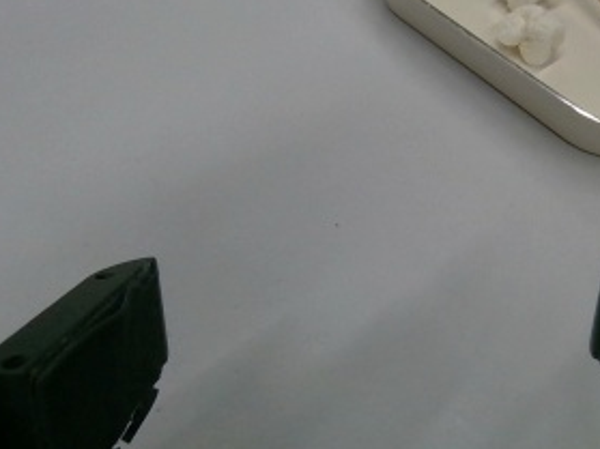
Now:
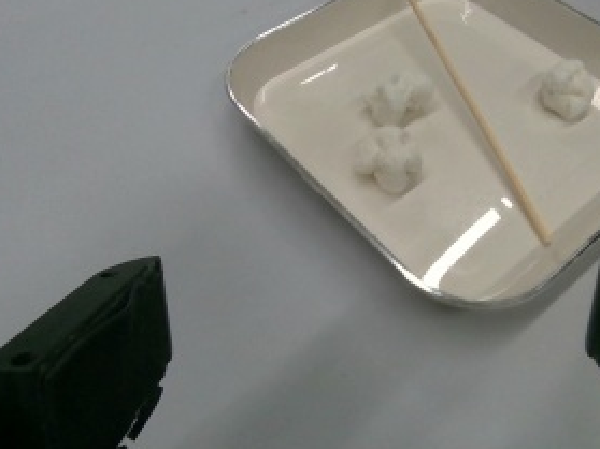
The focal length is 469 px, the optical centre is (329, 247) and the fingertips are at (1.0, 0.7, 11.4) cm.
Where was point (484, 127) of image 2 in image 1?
out of view
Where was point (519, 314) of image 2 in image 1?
out of view
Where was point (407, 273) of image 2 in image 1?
[577, 109]
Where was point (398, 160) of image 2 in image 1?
[549, 27]
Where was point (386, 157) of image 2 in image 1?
[536, 25]
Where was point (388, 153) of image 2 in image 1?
[537, 22]
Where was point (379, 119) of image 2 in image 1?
[515, 5]
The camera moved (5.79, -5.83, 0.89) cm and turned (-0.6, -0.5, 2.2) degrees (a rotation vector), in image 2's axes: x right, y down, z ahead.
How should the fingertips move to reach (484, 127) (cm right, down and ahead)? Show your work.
Same point in image 1: out of view, so can't triangulate
Depth by eye ≈ 19.3 cm
Right of the camera = (x - centre x) · depth / focal length = (484 - 329) · 19.3 / 469 = 6.4 cm
Down from the camera = (y - centre y) · depth / focal length = (127 - 247) · 19.3 / 469 = -4.9 cm
From the fingertips = (right, down, depth) - fingertips = (6.4, -4.9, 19.3) - (1.0, 0.7, 11.4) = (5.4, -5.6, 7.9) cm
If I closed now, would that point be between the fingertips? no
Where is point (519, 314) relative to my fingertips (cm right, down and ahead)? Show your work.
Same point in image 1: out of view, so can't triangulate
Depth by eye ≈ 15.5 cm
Right of the camera = (x - centre x) · depth / focal length = (519 - 329) · 15.5 / 469 = 6.3 cm
Down from the camera = (y - centre y) · depth / focal length = (314 - 247) · 15.5 / 469 = 2.2 cm
From the fingertips = (right, down, depth) - fingertips = (6.3, 2.2, 15.5) - (1.0, 0.7, 11.4) = (5.3, 1.5, 4.1) cm
If I closed now, would that point be between the fingertips? no
